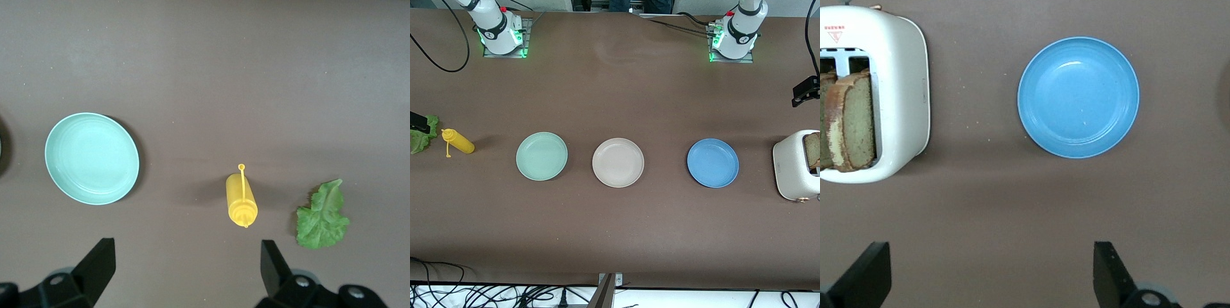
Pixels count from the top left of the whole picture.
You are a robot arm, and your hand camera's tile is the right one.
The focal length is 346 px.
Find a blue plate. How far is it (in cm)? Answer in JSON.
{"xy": [1079, 97], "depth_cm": 57.7}
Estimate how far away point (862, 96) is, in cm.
40.4
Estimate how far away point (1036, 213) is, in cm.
61.6
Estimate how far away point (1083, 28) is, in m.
0.565
